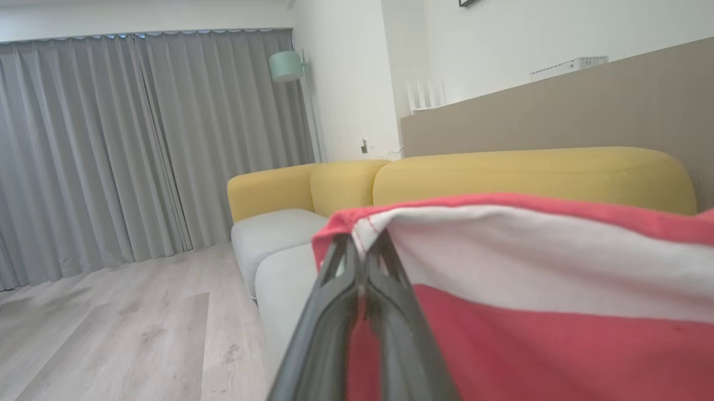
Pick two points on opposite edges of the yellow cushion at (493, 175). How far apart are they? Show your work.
Actual span: about 108.2 cm
Edges: (378, 172), (691, 181)
Span in pixels = sqrt((691 - 378)^2 + (181 - 172)^2) = 313 px
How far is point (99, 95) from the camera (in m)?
2.884
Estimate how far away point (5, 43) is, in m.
2.565
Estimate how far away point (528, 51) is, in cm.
137.5
